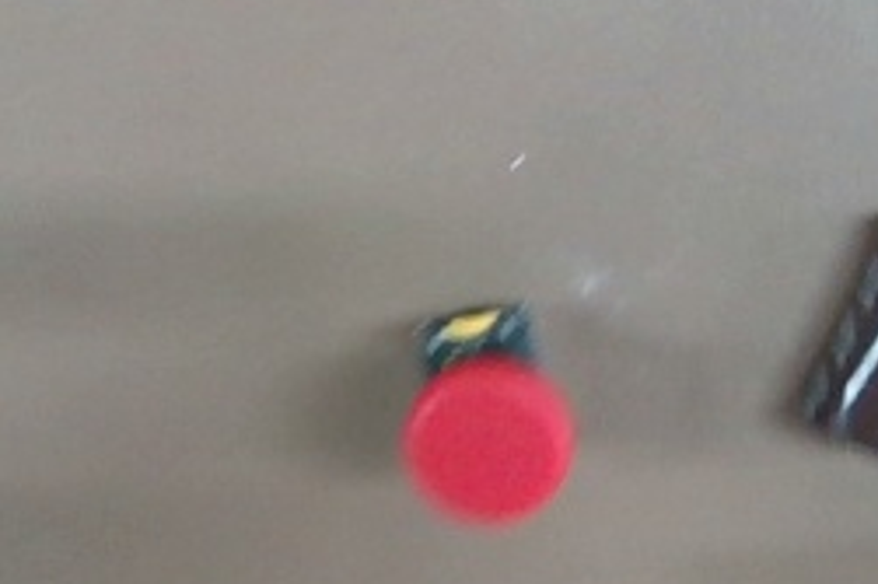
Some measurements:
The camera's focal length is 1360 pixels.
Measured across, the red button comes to 3.8 centimetres.
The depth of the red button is 30.8 centimetres.
